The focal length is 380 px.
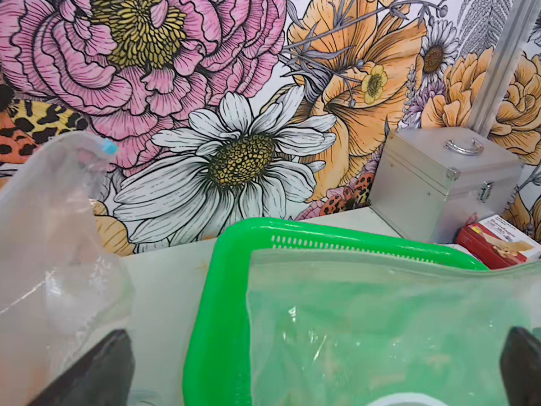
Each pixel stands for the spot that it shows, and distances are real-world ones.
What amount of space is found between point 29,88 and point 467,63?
2.402ft

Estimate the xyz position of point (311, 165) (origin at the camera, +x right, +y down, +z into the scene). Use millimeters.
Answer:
(73, -62, 648)

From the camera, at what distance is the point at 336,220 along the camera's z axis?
28.12 inches

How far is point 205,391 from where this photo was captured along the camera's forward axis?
13.40 inches

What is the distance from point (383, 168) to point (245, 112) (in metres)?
0.33

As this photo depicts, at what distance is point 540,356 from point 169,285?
1.633 ft

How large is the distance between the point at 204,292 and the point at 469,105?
0.70m

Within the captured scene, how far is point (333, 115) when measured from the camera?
0.61 meters

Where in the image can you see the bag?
[378, 338]

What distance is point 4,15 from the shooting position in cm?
36.3

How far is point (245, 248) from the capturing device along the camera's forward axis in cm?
48.8

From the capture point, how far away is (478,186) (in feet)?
2.14

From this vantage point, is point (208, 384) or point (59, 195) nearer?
point (59, 195)

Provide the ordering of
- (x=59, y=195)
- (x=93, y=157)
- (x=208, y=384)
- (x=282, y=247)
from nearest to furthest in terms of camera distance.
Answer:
(x=59, y=195) < (x=93, y=157) < (x=208, y=384) < (x=282, y=247)

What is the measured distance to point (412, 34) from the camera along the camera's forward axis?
59.7cm

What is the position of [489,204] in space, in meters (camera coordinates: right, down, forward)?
(0.440, 0.005, 0.711)

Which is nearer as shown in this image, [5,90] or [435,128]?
[5,90]

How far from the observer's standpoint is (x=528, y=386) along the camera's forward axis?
85mm
